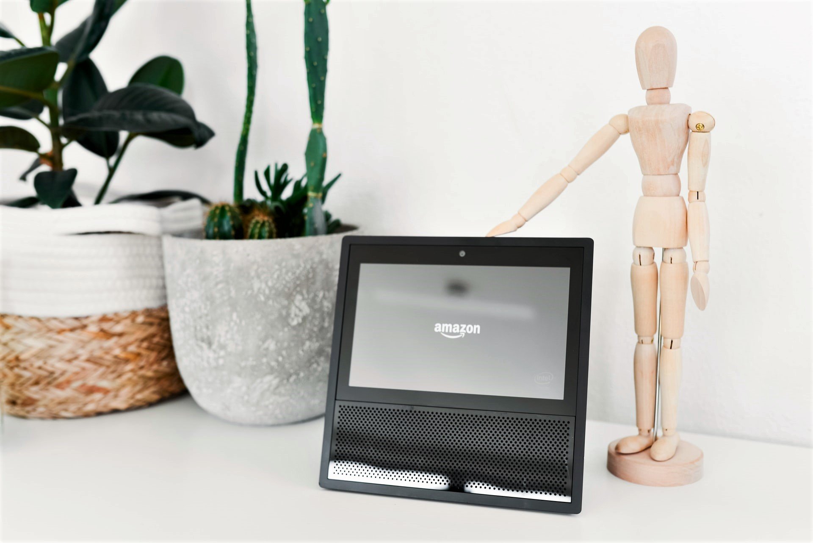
Operator: Determine the physical width of the black bezel.
Robot: 7.3 in
Operator: Could you tell me the width of the gray plant pot at (x=254, y=324)?
Robot: 6.0 in
Operator: Give an estimate of the overall length of the speaker grille.
Robot: 6.7 in
